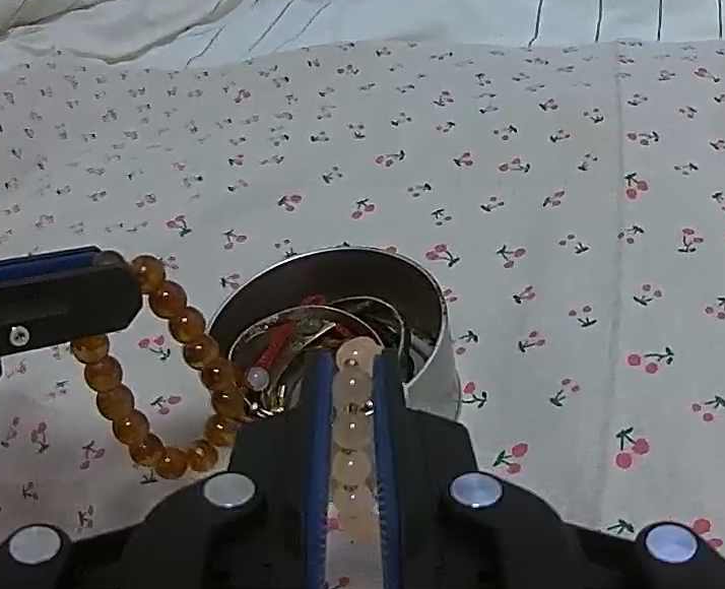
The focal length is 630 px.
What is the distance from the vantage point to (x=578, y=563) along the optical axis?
0.227ft

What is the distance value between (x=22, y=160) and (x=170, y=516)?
529mm

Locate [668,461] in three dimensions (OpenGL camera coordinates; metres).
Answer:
(0.107, -0.061, -0.197)

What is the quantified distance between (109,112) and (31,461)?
16.04 inches

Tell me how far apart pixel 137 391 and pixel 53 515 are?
75mm

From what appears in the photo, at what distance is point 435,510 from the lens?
3.26 inches

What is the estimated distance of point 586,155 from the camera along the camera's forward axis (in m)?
0.33

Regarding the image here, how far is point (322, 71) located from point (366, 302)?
0.983 feet

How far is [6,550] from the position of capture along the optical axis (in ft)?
0.21

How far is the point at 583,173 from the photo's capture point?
32.7 centimetres

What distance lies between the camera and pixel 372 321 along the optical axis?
26.4cm

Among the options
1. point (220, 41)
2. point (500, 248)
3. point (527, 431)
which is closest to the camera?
point (527, 431)

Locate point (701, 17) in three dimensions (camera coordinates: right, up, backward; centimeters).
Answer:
(29.1, 22.5, -43.5)

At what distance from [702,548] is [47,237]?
0.42 meters

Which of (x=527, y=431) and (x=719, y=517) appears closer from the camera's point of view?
(x=719, y=517)

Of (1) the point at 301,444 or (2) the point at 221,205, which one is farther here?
(2) the point at 221,205

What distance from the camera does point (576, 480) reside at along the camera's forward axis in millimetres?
206

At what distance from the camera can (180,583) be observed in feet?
0.21

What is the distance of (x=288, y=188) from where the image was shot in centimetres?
38.6

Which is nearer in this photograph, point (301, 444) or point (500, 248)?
point (301, 444)

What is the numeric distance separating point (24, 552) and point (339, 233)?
29.5 cm

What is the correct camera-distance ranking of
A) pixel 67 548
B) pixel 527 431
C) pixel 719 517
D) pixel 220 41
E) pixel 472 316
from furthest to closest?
pixel 220 41, pixel 472 316, pixel 527 431, pixel 719 517, pixel 67 548

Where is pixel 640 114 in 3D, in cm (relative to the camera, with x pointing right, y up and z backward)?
(16.8, 10.4, -33.7)
